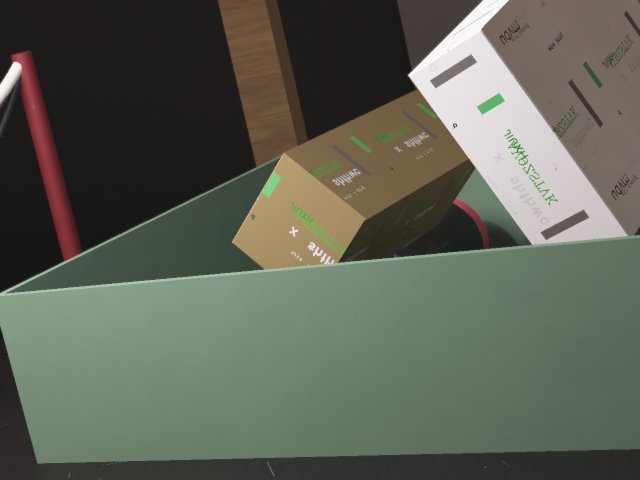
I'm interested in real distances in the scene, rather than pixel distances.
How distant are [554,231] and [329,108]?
172.41 inches

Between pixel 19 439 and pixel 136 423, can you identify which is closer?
pixel 136 423

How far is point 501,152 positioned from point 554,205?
0.046 m

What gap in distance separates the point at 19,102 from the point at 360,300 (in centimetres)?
382.7

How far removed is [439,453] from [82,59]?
3.950 meters

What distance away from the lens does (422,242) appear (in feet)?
4.082

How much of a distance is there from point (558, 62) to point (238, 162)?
4.153 metres

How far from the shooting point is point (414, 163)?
1095 mm

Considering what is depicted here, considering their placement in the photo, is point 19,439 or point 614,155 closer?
point 614,155

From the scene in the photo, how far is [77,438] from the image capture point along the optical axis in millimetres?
1115

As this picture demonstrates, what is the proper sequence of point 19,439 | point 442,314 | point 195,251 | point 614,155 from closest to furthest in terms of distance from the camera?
point 442,314 < point 614,155 < point 19,439 < point 195,251

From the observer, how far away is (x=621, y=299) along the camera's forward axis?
2.951 feet

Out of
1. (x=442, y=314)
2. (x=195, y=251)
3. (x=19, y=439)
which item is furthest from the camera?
(x=195, y=251)

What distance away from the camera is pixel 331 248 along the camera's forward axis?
1025 millimetres

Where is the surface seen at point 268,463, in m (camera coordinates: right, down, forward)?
(-0.032, 0.139, 1.033)

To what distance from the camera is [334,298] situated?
987mm

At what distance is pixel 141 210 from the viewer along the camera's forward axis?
4943mm

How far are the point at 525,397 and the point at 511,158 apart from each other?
0.510 ft

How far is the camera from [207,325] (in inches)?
40.82

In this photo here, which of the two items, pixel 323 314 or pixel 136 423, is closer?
pixel 323 314

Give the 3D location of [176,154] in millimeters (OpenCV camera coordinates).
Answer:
(-432, -257, 5017)

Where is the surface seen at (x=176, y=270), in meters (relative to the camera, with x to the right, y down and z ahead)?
(-0.111, 0.024, 1.289)

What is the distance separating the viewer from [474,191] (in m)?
1.367
